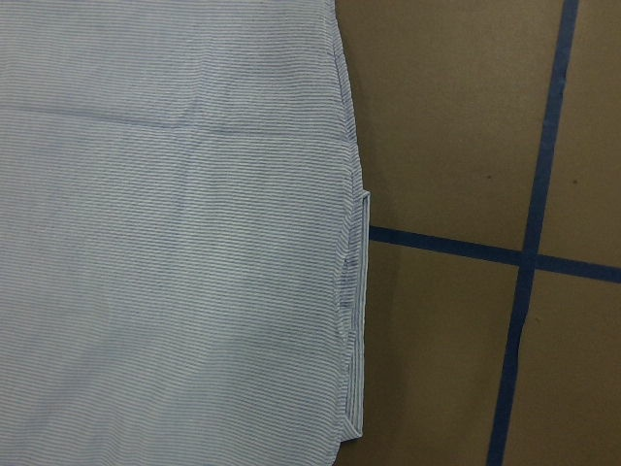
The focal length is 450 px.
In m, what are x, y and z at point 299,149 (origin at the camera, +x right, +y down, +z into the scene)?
(-0.009, -0.059, 0.323)

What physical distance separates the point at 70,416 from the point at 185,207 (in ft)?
0.580

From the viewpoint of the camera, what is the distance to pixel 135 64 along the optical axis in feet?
1.139

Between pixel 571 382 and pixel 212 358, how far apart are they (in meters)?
0.238

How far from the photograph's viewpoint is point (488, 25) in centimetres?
31.5

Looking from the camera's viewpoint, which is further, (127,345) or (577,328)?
(127,345)

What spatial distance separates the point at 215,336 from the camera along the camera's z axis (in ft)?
1.027

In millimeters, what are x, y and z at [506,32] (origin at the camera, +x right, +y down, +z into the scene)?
(136, -139, 313)

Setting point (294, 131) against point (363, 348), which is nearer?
point (363, 348)

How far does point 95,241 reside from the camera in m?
0.336

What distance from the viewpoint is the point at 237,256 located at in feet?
1.036

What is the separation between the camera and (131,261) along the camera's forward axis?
0.330 m

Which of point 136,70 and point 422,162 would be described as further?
point 136,70

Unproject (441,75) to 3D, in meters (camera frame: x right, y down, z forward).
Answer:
(0.091, -0.110, 0.316)

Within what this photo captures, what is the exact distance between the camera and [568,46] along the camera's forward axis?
306 millimetres

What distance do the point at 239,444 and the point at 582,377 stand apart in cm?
23.0

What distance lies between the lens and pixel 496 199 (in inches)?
11.98

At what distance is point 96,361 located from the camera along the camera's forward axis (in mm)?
328

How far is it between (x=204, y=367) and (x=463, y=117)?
0.822ft

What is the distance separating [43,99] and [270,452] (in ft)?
1.052

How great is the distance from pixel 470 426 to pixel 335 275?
13.2 cm
